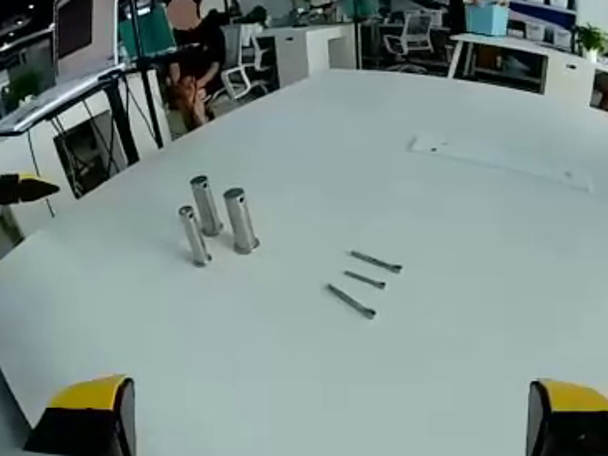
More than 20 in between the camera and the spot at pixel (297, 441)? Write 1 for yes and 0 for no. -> 0
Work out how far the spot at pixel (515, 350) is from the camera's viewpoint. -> The spot at pixel (515, 350) sits about 8.6 in away.
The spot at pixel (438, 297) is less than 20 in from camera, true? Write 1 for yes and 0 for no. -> 1
